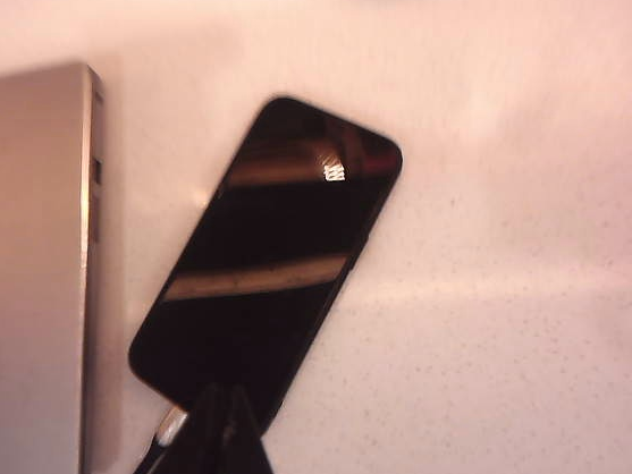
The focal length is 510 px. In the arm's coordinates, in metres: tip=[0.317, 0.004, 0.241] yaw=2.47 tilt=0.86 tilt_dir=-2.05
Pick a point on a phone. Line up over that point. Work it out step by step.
Phone: pixel (269, 267)
Going straight down, the gripper lands at: (331, 381)
Offset right in the image ≈ -0.028 m
Offset up in the image ≈ 0.053 m
Image right, in the arm's axes = (cos(yaw), sin(yaw)) = (cos(2.47), sin(2.47)) = (-0.783, 0.622)
Image up, in the arm's axes = (-sin(yaw), cos(yaw)) = (-0.622, -0.783)
Move = offset right · image right + offset up · image up = -0.028 · (-0.783, 0.622) + 0.053 · (-0.622, -0.783) = (-0.011, -0.059) m
Target = tip + move = (0.317, 0.004) + (-0.011, -0.059) = (0.306, -0.055) m
Distance to move = √((-0.011)² + (-0.059)²) = 0.060 m
Lined up to begin with (within 0.02 m)? 0.060 ≥ 0.02, so no
